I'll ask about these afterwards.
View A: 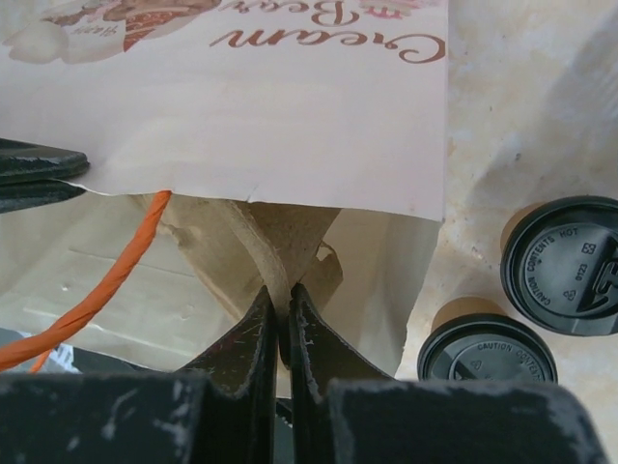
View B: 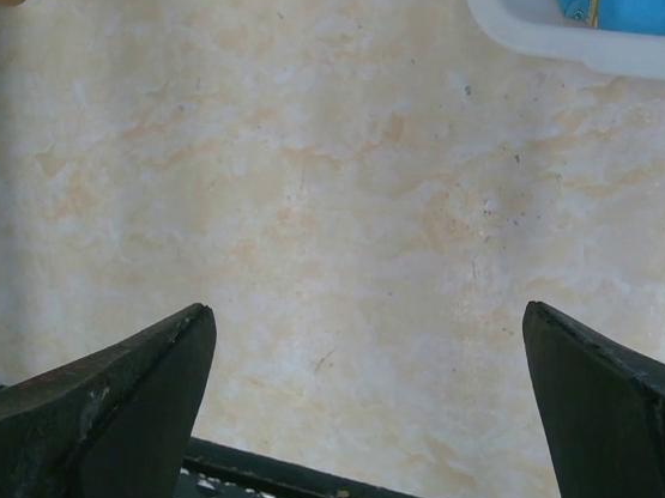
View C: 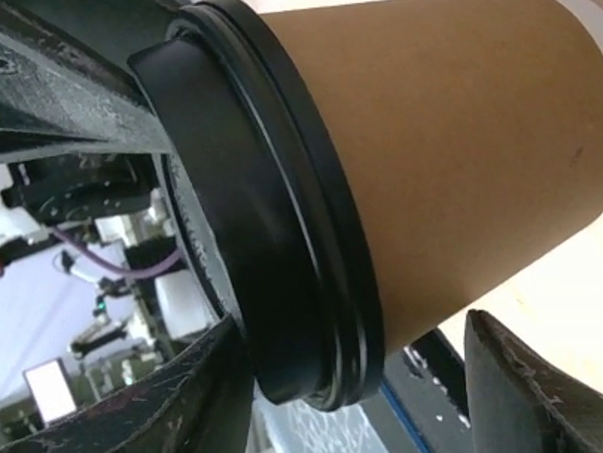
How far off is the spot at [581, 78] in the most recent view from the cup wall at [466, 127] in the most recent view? 4cm
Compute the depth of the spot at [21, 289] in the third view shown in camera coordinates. 385cm
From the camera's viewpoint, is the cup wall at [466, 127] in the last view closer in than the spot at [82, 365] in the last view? yes
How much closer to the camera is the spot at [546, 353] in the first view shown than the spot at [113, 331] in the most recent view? 288cm
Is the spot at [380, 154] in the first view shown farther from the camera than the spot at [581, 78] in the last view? no
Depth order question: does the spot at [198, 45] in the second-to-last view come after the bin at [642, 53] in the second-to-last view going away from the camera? yes
